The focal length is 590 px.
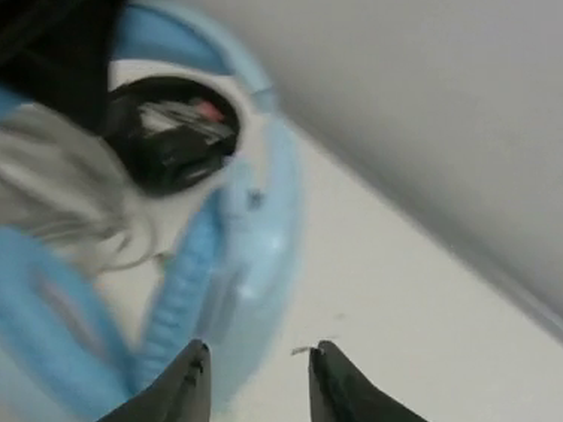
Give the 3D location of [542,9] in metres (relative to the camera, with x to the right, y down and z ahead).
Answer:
(0.260, -0.199, 0.607)

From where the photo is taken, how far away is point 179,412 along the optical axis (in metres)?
0.09

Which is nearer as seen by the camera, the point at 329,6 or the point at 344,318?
the point at 344,318

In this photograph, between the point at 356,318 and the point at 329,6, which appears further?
the point at 329,6

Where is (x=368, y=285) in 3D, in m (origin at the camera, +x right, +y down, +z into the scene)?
(0.093, 0.082, 0.633)

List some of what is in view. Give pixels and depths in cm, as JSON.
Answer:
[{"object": "headphones", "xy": [103, 276], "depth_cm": 55.2}]

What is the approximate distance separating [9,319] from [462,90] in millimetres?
586

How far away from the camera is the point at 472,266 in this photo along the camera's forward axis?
2.339 feet

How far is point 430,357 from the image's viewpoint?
59.1 centimetres

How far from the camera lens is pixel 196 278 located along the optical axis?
0.799ft

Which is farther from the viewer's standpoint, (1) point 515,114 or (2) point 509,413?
(1) point 515,114

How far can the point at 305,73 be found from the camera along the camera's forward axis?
0.83 m

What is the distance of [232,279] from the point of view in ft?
0.79

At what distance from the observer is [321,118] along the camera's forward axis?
0.83 meters

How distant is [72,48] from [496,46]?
1.679 feet

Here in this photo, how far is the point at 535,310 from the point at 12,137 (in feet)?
1.98

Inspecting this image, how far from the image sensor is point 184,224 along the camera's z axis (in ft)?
2.04

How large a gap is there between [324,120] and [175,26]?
566mm
